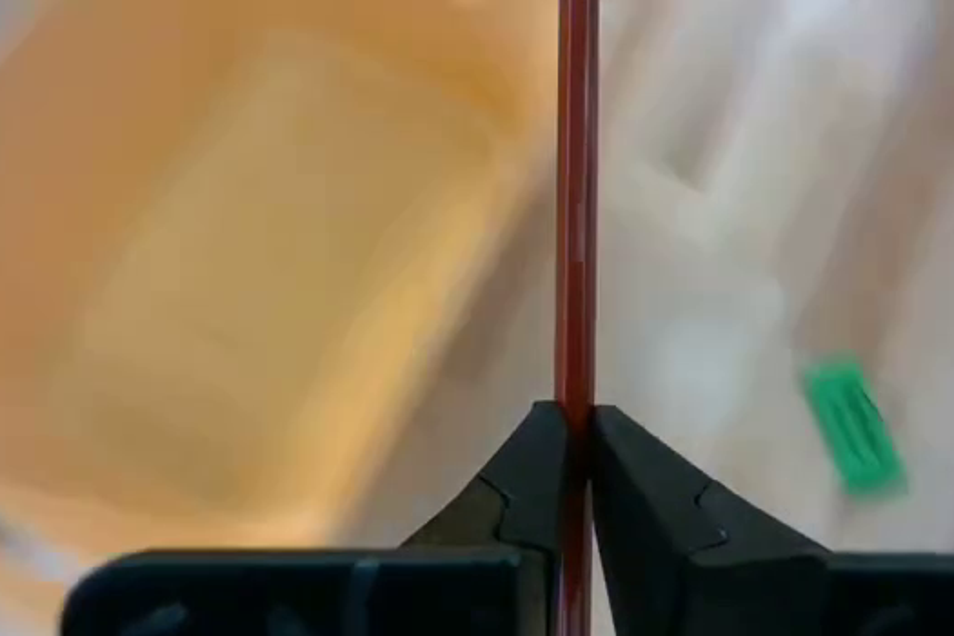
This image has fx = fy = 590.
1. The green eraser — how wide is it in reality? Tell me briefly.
Just about 2.1 cm.
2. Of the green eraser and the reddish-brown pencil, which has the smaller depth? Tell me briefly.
Looks like the reddish-brown pencil.
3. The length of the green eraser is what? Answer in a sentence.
It's about 4.9 cm long.
